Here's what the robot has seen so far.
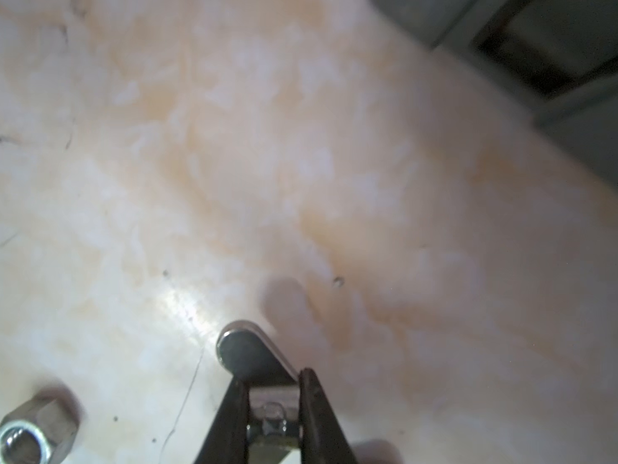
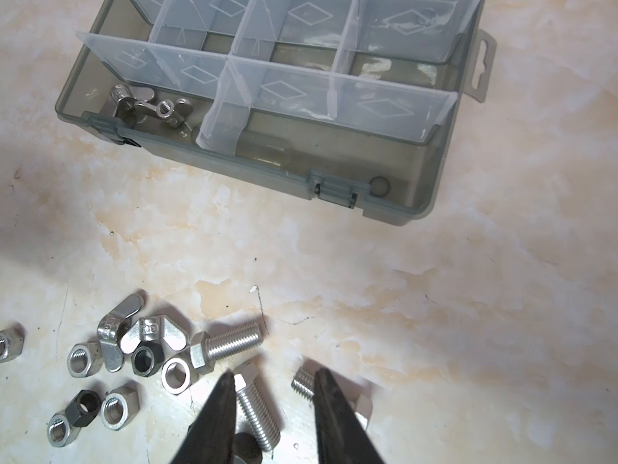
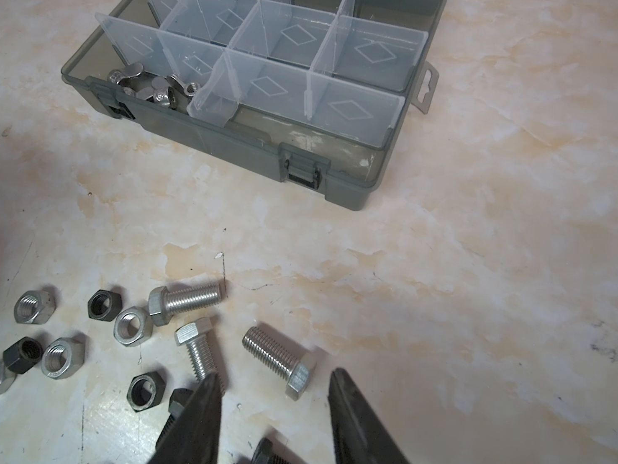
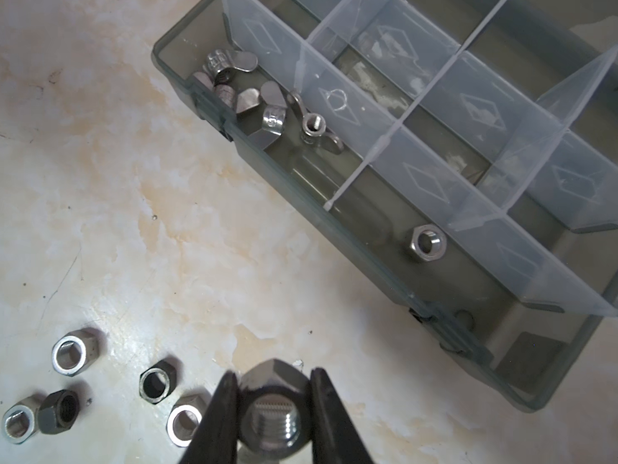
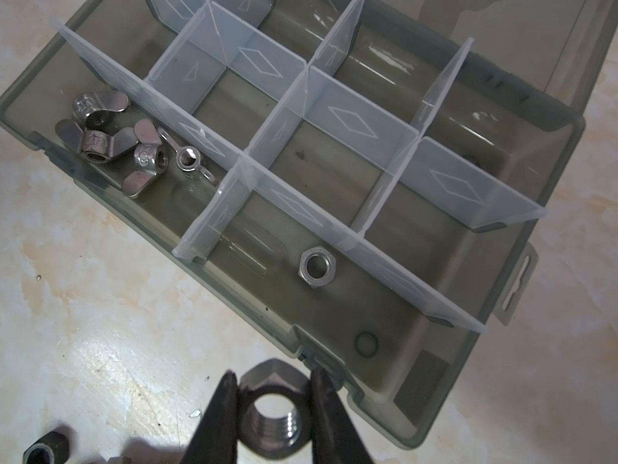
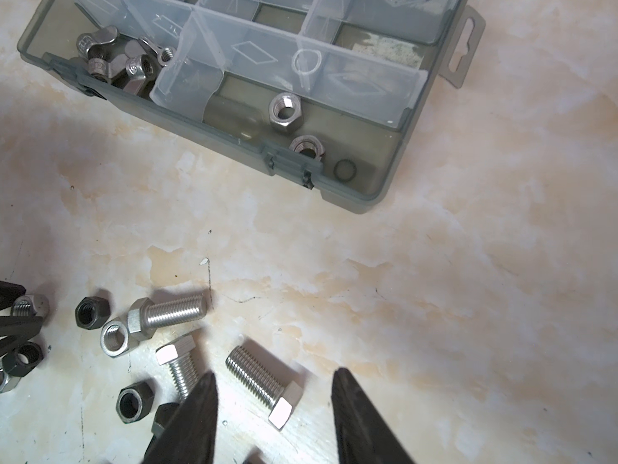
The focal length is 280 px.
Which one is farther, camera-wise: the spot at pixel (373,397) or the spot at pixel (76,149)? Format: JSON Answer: {"result": "spot at pixel (76,149)"}
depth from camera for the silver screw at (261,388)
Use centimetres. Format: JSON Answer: {"result_cm": 17.1}
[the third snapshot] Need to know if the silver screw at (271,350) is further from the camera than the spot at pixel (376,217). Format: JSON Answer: {"result": false}
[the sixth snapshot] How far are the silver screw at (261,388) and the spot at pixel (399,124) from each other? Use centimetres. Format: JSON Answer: {"result_cm": 17.9}
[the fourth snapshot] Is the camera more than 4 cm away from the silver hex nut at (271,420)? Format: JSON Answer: {"result": true}
